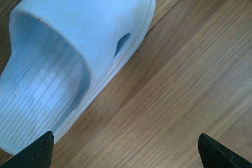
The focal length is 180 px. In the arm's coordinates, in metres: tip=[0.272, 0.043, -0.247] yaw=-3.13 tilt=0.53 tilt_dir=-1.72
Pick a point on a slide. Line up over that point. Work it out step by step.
Slide: at (68, 57)
Going straight down, the gripper lands at: (110, 118)
Gap right in the image ~ -0.045 m
Gap up in the image ~ 0.063 m
Image right, in the arm's axes = (cos(yaw), sin(yaw)) = (cos(-3.13), sin(-3.13)) = (-1.000, -0.012)
Image up, in the arm's axes = (-sin(yaw), cos(yaw)) = (0.012, -1.000)
Move = gap right * image right + gap up * image up = -0.045 * (-1.000, -0.012) + 0.063 * (0.012, -1.000) = (0.046, -0.062) m
Goal = tip + move = (0.272, 0.043) + (0.046, -0.062) = (0.318, -0.019) m
Distance to move = sqrt(0.046**2 + (-0.062)**2) = 0.077 m
Already lined up (within 0.02 m)? 0.077 >= 0.02, so no
